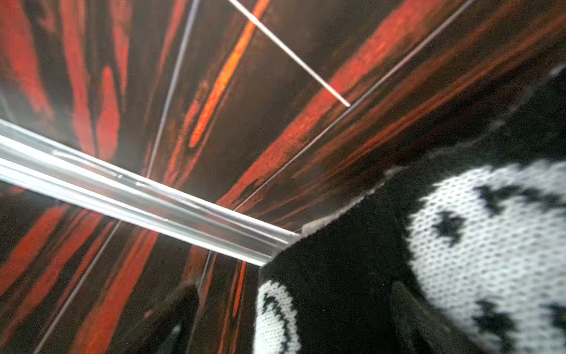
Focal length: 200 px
[request] So is the aluminium corner post seen at <154, 196> left of the fingers, or right of them? Reply in plain English.
[reply] That's left.
[request] Measured only along the gripper's pointing direction, how far away from the fingertips is the aluminium corner post seen at <154, 196>? Reply in plain English.
[reply] Roughly 141 millimeters.
